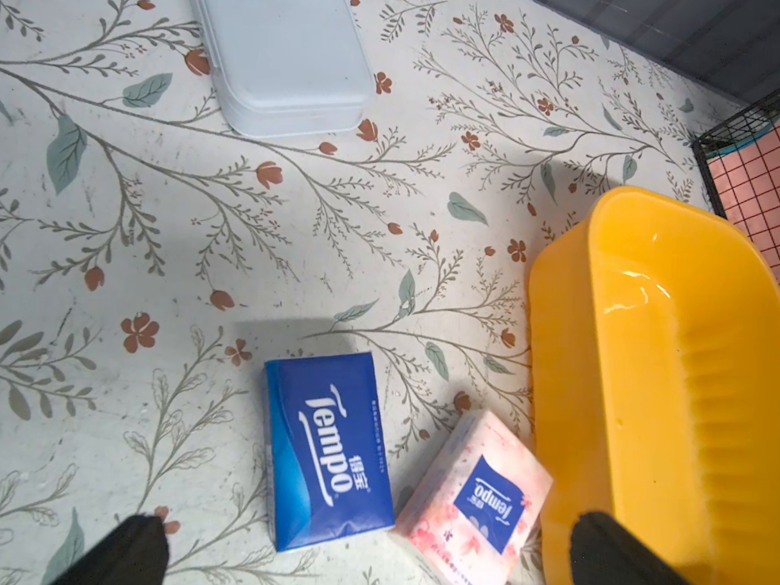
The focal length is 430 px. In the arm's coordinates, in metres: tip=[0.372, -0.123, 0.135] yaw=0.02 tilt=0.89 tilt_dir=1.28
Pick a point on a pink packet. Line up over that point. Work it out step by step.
Pink packet: at (467, 519)
Going straight down, the gripper lands at: (283, 503)
Offset right in the picture: about 0.087 m
Offset up in the picture: about -0.009 m
Picture right, in the arm's axes = (cos(yaw), sin(yaw)) = (cos(0.02), sin(0.02)) = (1.000, 0.020)
Picture up, in the arm's axes = (-sin(yaw), cos(yaw)) = (-0.020, 1.000)
Move = offset right * picture right + offset up * picture up = 0.087 * (1.000, 0.020) + (-0.009) * (-0.020, 1.000) = (0.087, -0.007) m
Goal = tip + move = (0.372, -0.123) + (0.087, -0.007) = (0.459, -0.130) m
Distance to move = sqrt(0.087^2 + (-0.007)^2) = 0.087 m
Lined up before moving (within 0.02 m)? 0.087 >= 0.02, so no
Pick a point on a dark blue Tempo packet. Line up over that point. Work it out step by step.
Dark blue Tempo packet: at (330, 457)
Going straight down, the gripper lands at: (283, 503)
Offset right in the picture: about 0.019 m
Offset up in the picture: about 0.017 m
Picture right, in the arm's axes = (cos(yaw), sin(yaw)) = (cos(0.02), sin(0.02)) = (1.000, 0.020)
Picture up, in the arm's axes = (-sin(yaw), cos(yaw)) = (-0.020, 1.000)
Move = offset right * picture right + offset up * picture up = 0.019 * (1.000, 0.020) + 0.017 * (-0.020, 1.000) = (0.019, 0.017) m
Goal = tip + move = (0.372, -0.123) + (0.019, 0.017) = (0.391, -0.106) m
Distance to move = sqrt(0.019^2 + 0.017^2) = 0.025 m
Lined up before moving (within 0.02 m)? 0.025 >= 0.02, so no
